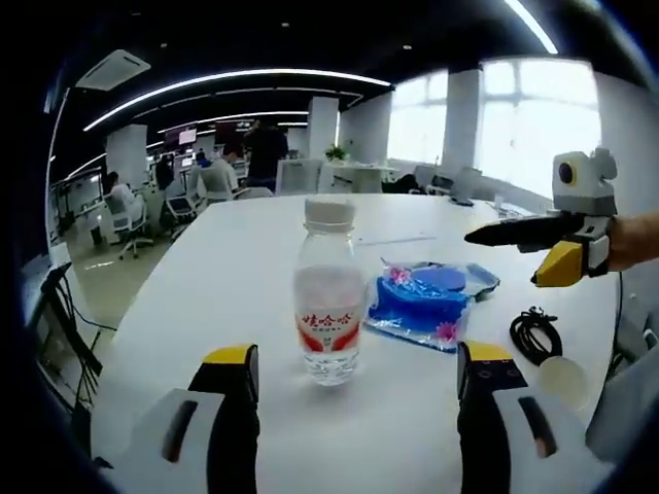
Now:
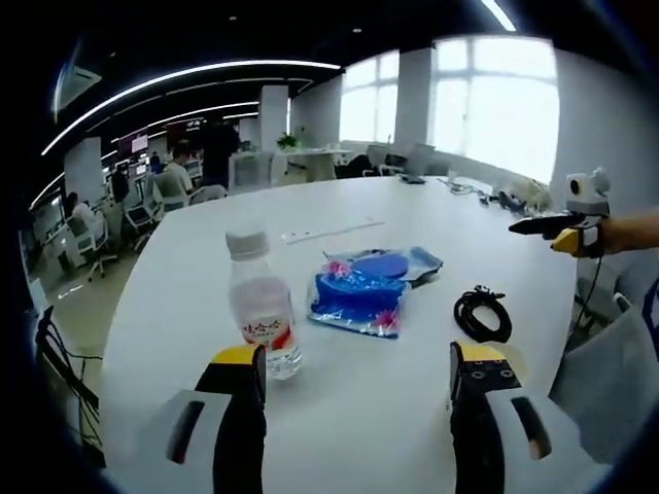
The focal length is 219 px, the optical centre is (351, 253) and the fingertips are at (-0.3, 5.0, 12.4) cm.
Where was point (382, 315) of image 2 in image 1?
[442, 327]
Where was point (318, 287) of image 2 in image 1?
[379, 291]
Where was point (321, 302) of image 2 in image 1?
[380, 307]
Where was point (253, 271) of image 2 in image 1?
[329, 252]
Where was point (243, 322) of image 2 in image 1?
[307, 311]
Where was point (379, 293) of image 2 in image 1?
[441, 304]
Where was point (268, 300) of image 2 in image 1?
[344, 287]
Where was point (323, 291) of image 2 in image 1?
[383, 295]
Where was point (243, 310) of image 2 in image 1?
[309, 296]
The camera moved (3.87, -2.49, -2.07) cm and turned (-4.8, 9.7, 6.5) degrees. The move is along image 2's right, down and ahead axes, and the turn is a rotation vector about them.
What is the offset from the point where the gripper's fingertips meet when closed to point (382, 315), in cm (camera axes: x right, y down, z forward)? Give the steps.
Match in image 1: (442, 327)
Lens distortion: too large to triangulate
Depth ~ 29.8 cm
Right of the camera ~ 4.4 cm
Down from the camera ~ 8.7 cm
From the fingertips = (right, down, depth) - fingertips = (4.4, 8.7, 29.8) - (-0.3, 5.0, 12.4) = (4.7, 3.7, 17.4) cm
Between the fingers? no
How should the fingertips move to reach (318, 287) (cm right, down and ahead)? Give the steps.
Match in image 1: (379, 291)
Lens distortion: small
Corrected for the turn = (379, 291) rotated by (4.8, -9.7, -6.5) degrees = (345, 271)
Disparity in x = 345 - 318 = 27 px
Pixels from centre = 345 - 351 = -6 px
Depth = (focal length * move right - pixels from centre * move ahead) / disparity = (219 * 3.87 - (-6) * (-2.07)) / 27 = (847.53 - 12.42) / 27 = 835.11 / 27 = 30.9 cm
Right of the camera = (x - centre x) * depth / focal length = (318 - 351) * 30.9 / 219 = -4.7 cm
Down from the camera = (y - centre y) * depth / focal length = (287 - 253) * 30.9 / 219 = 4.8 cm
From the fingertips = (right, down, depth) - fingertips = (-4.7, 4.8, 30.9) - (-0.3, 5.0, 12.4) = (-4.4, -0.2, 18.5) cm
Between the fingers? no
